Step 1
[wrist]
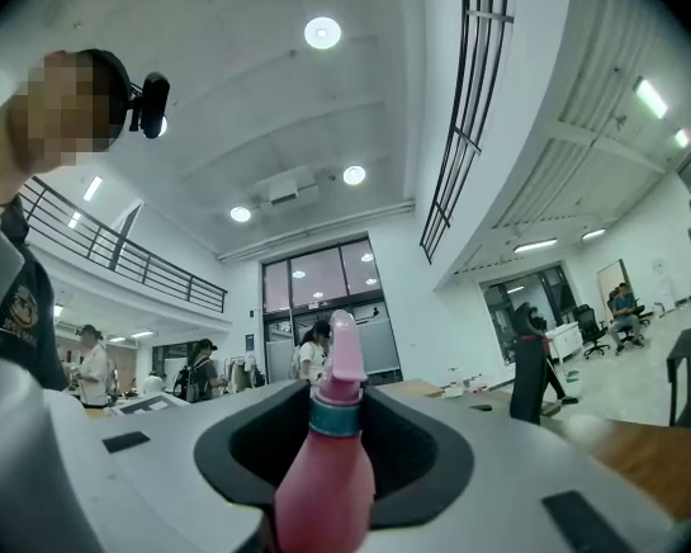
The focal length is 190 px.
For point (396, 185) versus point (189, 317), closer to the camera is point (189, 317).
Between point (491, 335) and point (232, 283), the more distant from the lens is point (232, 283).
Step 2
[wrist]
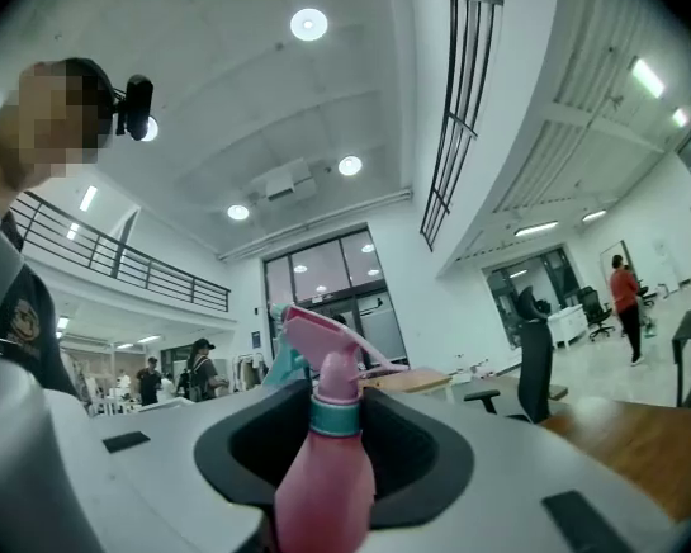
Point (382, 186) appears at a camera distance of 4.94 metres.
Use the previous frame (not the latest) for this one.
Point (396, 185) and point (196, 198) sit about 4.93 metres from each other.
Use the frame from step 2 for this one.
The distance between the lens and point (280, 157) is 3.62 metres.
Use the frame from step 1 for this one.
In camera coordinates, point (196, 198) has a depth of 3.64 metres.
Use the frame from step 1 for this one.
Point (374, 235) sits 5.06 metres from the camera.
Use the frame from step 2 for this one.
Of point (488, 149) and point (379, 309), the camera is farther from point (379, 309).
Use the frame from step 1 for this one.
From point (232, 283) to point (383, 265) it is 4.25 metres.
